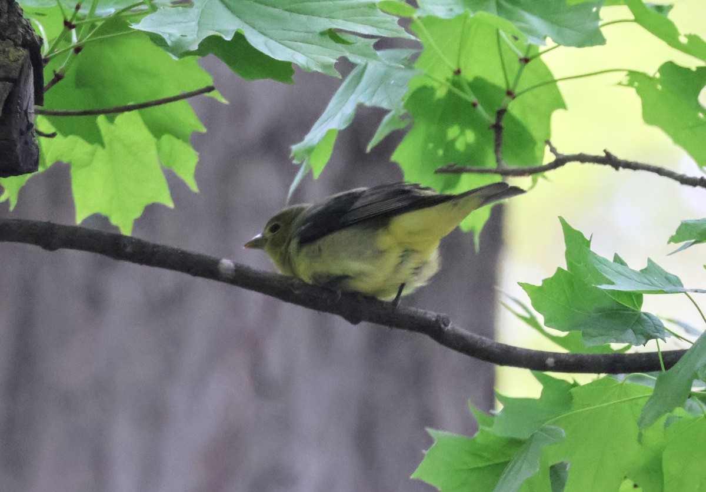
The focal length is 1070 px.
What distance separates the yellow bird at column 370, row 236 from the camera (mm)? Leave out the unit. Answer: 621
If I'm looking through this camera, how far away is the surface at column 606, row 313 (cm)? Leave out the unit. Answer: 43.5
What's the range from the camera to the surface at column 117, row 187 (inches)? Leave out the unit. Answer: 20.5
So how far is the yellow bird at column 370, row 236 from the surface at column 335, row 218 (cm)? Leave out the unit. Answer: 3.1
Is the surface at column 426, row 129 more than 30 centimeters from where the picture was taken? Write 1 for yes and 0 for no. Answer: 1
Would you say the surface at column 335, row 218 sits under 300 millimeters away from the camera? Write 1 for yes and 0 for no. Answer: 0
